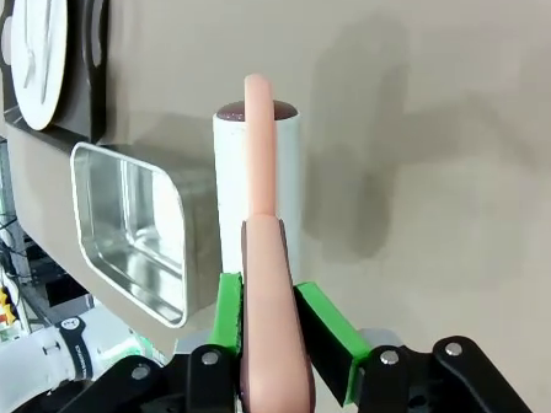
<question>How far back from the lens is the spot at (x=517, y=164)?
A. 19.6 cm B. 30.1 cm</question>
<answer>A</answer>
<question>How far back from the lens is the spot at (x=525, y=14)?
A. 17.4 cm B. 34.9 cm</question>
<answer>A</answer>
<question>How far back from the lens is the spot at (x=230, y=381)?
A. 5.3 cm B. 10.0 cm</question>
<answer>B</answer>
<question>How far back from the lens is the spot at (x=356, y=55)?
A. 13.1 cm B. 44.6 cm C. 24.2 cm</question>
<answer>C</answer>
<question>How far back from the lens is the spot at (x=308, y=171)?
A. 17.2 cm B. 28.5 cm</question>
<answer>B</answer>
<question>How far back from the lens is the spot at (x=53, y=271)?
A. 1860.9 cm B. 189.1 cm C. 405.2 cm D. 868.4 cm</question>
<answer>B</answer>
